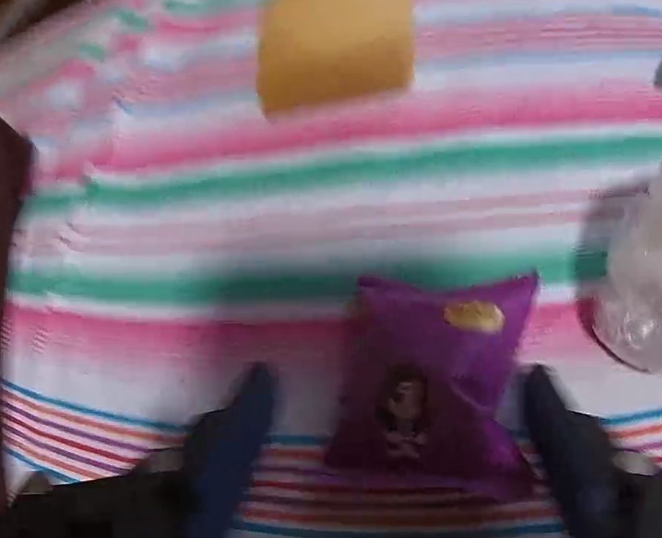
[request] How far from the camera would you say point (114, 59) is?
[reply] about 257 millimeters
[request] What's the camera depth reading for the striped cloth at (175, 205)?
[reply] about 191 millimeters
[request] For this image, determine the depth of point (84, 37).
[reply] about 309 millimeters
